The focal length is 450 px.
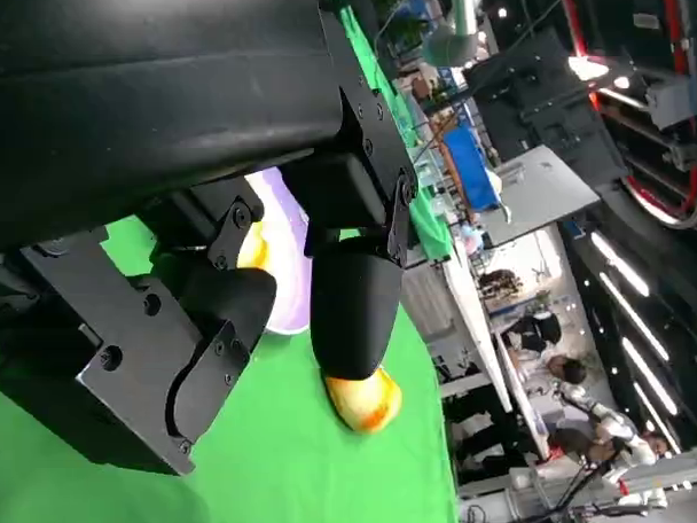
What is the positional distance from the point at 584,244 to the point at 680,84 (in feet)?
6.721

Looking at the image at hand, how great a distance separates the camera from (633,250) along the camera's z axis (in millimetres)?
5156

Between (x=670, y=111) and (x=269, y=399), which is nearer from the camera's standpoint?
(x=269, y=399)

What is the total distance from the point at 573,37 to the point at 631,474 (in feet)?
16.089

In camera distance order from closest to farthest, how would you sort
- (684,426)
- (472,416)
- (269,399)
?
(269,399), (472,416), (684,426)

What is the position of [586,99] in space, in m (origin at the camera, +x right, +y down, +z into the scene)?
(1.179, -0.808, 2.210)

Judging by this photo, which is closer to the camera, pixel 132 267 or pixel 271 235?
pixel 132 267

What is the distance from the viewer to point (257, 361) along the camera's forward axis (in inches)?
13.08

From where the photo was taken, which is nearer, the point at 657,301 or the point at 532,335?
the point at 532,335

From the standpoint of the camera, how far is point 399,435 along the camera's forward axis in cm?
53.6

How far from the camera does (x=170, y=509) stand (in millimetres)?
213

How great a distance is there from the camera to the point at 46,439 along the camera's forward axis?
0.175m

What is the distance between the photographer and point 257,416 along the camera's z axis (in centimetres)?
30.6

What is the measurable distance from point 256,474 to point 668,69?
5511 millimetres

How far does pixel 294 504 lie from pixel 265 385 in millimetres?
81

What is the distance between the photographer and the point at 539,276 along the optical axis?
536.9 centimetres

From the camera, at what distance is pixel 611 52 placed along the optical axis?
16.425 ft

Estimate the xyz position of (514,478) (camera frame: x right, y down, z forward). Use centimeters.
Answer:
(95.2, 125.6, 257.7)

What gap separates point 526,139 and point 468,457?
2.546 meters

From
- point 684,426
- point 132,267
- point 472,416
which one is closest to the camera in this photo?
point 132,267

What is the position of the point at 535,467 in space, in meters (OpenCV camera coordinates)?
(1.066, 1.176, 2.546)

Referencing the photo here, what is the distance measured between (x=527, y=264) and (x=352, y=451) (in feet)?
17.856

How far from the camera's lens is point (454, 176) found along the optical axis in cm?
121.6
